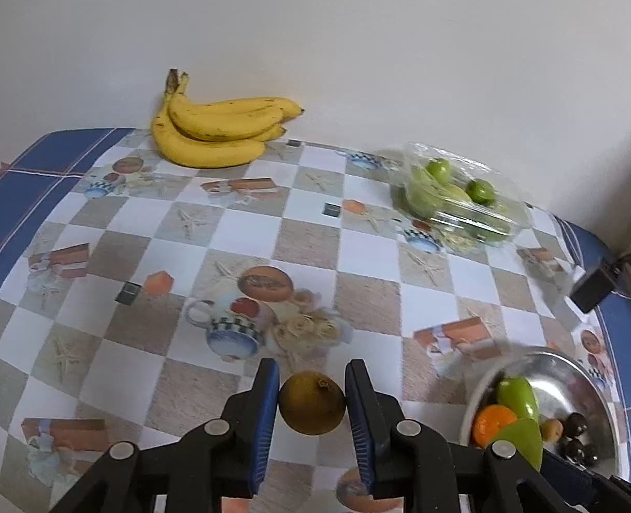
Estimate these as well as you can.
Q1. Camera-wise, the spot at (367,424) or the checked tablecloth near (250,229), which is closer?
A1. spot at (367,424)

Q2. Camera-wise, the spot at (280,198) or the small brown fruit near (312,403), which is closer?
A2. small brown fruit near (312,403)

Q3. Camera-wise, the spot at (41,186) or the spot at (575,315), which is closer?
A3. spot at (575,315)

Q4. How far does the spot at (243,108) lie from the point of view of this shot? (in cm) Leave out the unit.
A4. 40.6

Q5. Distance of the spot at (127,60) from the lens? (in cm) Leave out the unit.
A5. 39.6

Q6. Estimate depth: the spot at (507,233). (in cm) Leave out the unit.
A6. 37.3

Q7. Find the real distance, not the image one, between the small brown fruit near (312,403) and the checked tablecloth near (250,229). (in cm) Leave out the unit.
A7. 25.7

